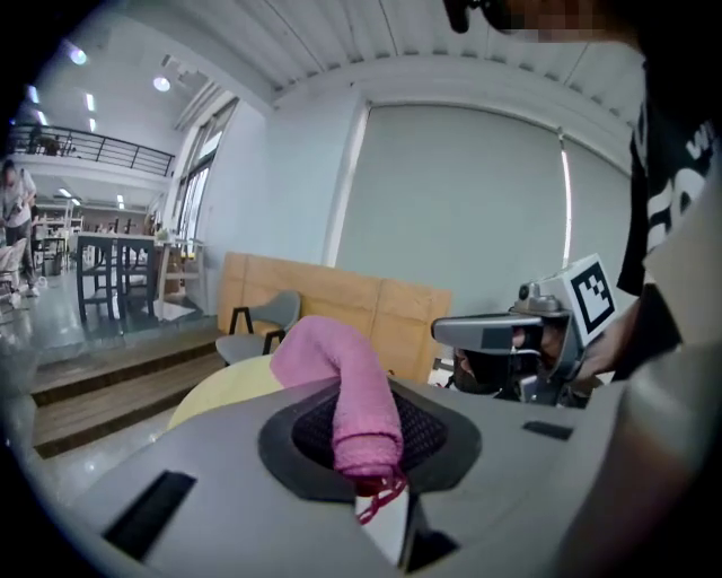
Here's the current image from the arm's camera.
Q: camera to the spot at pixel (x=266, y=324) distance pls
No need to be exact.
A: I'd estimate 122 centimeters.
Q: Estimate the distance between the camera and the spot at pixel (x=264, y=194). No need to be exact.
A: Depth: 133 centimeters.
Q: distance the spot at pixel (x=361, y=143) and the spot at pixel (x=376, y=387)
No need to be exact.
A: Straight line: 169 centimeters.
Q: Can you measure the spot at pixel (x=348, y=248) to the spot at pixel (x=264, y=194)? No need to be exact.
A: Approximately 99 centimeters.
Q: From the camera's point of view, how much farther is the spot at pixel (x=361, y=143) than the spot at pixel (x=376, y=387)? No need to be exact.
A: Estimated 110 centimeters.
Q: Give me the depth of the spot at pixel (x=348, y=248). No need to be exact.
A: Roughly 127 centimeters.
